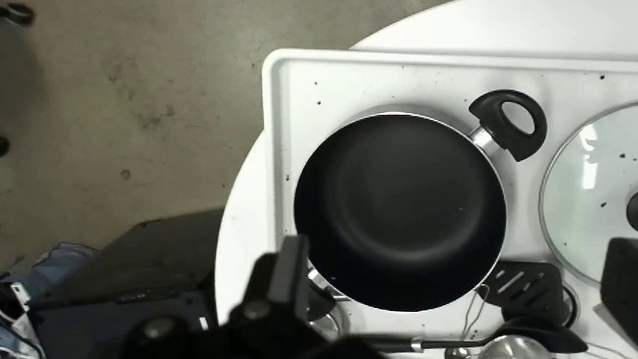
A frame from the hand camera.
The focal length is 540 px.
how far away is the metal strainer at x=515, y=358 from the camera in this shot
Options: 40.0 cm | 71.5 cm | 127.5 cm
71.5 cm
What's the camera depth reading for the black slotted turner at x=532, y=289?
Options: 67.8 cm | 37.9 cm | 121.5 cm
67.8 cm
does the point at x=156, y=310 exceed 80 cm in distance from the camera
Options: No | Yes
Yes
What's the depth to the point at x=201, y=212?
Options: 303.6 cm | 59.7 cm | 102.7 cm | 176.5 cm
176.5 cm
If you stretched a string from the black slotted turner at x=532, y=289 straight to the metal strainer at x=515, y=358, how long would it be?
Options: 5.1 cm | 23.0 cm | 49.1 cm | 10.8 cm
10.8 cm
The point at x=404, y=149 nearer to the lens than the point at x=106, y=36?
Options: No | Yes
Yes
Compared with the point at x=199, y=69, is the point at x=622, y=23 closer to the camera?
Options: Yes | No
Yes
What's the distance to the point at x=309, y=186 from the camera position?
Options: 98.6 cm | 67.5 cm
67.5 cm
